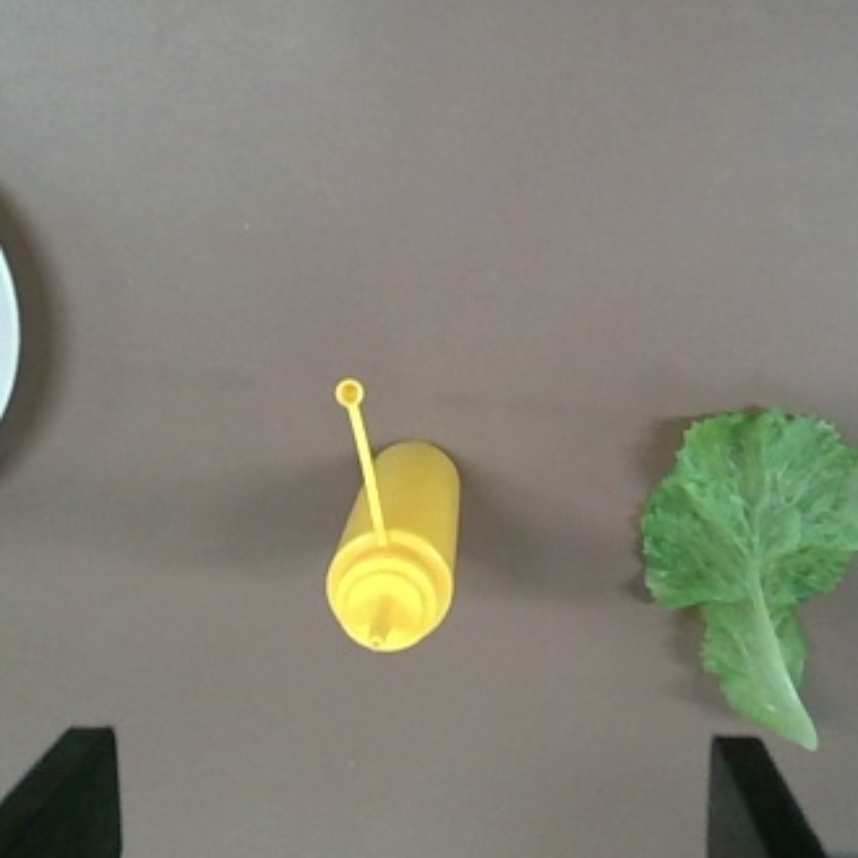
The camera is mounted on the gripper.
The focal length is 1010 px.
Should a planner that only sees the right half of the picture be able to grasp the green lettuce leaf?
(1) no
(2) yes

2

If the yellow squeeze bottle seen at [392, 554] is dragged toward the green lettuce leaf, which side of the yellow squeeze bottle seen at [392, 554] leads, right or left?
(1) right
(2) left

1

